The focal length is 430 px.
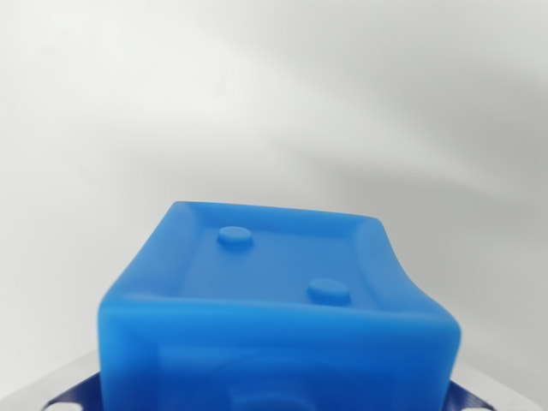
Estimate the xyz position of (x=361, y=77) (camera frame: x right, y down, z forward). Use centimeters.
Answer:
(3.7, -5.8, 19.6)

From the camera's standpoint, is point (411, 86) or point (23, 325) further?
point (23, 325)

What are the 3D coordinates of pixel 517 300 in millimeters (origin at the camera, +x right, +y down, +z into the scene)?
(123, 48, 227)

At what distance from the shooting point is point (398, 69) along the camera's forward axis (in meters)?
0.195

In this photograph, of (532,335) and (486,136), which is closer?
(486,136)

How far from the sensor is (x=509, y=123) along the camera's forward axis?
0.202m

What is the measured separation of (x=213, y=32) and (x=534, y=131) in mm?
153

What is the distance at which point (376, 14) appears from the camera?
0.189m

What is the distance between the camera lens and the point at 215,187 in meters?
0.210

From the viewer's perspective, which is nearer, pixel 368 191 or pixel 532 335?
pixel 368 191

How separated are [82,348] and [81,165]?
0.329ft

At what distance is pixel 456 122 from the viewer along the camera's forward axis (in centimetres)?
20.2

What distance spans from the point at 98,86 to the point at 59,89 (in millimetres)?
18

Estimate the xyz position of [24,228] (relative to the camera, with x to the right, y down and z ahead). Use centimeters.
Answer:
(-12.7, 1.1, 21.6)

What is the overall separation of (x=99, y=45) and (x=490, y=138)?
0.182 metres

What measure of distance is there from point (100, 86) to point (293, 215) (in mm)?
137

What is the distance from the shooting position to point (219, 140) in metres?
0.204

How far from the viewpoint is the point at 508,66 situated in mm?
195

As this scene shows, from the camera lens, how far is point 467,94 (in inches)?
7.80

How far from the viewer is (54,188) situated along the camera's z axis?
211 mm
